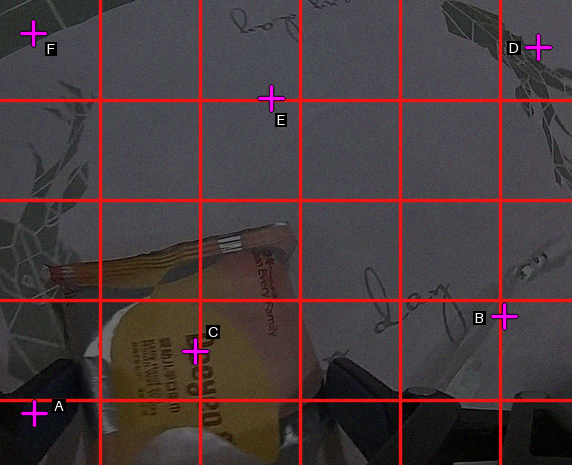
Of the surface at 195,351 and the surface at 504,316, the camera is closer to the surface at 195,351.
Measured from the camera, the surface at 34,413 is 103 mm away.
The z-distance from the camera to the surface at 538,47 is 285 mm.
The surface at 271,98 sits 242 mm from the camera.
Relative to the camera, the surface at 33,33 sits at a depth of 264 mm.
